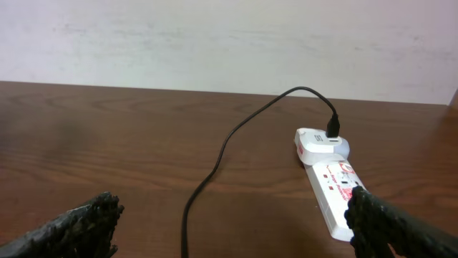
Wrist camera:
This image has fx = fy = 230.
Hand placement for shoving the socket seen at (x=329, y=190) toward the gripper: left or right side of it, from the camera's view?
right
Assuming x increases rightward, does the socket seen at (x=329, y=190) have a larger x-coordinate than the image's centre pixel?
yes
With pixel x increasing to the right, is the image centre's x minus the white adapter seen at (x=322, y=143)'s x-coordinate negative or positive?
negative
